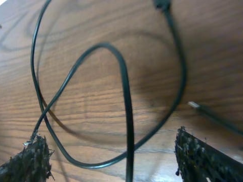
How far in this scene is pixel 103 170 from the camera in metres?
0.172

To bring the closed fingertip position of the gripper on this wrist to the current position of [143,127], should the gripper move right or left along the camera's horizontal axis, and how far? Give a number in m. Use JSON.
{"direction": "right", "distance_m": 0.030}

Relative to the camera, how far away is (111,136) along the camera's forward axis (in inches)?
6.83

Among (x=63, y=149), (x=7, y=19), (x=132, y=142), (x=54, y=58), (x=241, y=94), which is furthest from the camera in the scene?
(x=7, y=19)

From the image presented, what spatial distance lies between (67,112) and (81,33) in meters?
0.105

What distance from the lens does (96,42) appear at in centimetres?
20.2

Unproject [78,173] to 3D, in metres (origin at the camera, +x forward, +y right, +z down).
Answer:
(0.185, -0.049, 0.095)

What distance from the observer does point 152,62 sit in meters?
0.166

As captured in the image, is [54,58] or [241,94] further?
[54,58]

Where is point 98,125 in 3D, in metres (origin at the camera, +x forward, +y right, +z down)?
(0.183, -0.026, 0.038)

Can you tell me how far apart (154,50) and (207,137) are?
91mm

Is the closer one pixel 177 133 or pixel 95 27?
pixel 177 133

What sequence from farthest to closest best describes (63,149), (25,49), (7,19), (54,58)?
(7,19) > (25,49) > (54,58) > (63,149)

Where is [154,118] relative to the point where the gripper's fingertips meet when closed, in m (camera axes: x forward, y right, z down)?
(0.063, 0.039, -0.009)

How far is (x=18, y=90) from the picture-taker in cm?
26.1

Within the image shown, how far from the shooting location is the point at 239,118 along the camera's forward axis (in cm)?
13.0

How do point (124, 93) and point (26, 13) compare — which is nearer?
point (124, 93)

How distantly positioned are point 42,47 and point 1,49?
5.15 inches

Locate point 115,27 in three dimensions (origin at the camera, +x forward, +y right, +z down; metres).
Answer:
(0.192, -0.007, -0.075)

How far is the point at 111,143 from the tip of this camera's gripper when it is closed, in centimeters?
8.1

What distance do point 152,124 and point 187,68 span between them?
60 millimetres

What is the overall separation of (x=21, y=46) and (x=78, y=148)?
0.210 metres

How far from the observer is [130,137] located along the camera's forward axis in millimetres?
165

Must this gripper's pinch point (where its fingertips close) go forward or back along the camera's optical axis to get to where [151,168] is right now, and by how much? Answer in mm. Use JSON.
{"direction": "forward", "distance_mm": 57}

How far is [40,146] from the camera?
84 millimetres

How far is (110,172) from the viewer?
169mm

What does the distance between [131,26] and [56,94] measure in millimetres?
129
